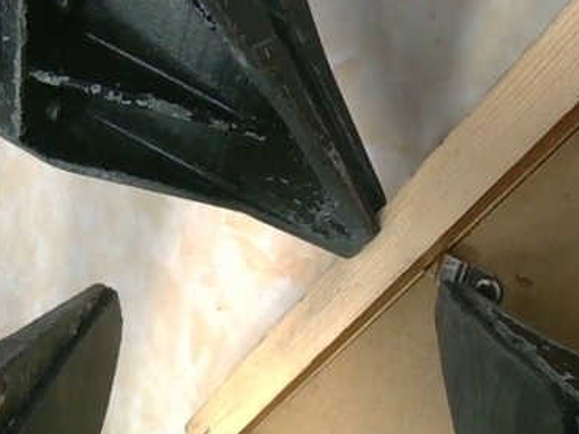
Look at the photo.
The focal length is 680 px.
| larger camera distance the point at (276, 381) or the point at (172, 297) | the point at (172, 297) |
| the point at (227, 251) z-depth | 22.9 cm |
| farther object (the point at (379, 117) | the point at (79, 224)) | the point at (79, 224) |
| the point at (341, 10) distance from viewpoint | 18.5 cm |
| the point at (26, 234) observed depth | 36.2 cm |
